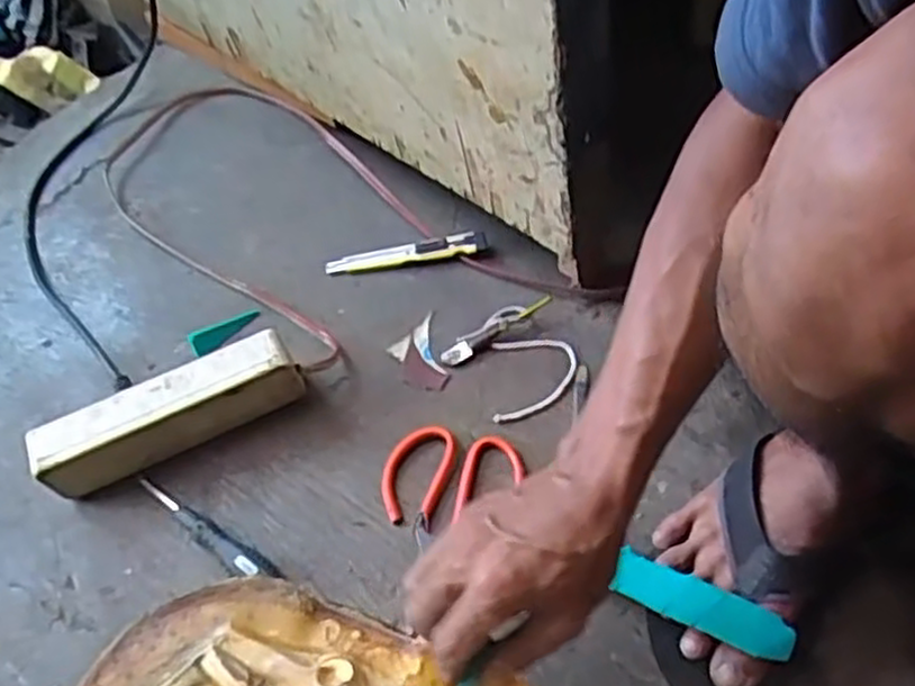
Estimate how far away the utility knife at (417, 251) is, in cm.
76.7
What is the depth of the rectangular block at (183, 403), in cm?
66.5
